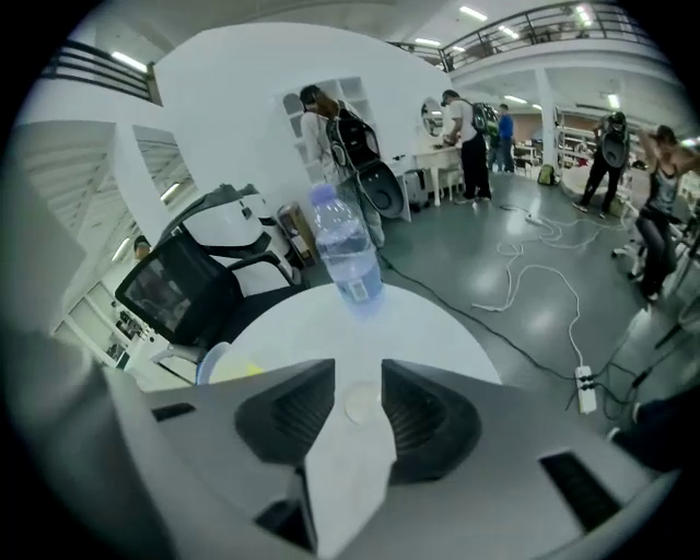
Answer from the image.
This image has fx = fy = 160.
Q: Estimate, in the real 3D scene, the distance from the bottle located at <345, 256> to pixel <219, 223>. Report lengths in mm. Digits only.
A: 944
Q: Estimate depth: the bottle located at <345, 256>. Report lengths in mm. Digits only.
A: 182
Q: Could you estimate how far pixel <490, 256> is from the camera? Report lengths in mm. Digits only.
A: 1124
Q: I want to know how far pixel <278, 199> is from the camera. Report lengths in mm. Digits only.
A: 1754
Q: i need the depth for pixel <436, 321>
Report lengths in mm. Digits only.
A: 222
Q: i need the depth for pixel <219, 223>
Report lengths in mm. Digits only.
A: 713
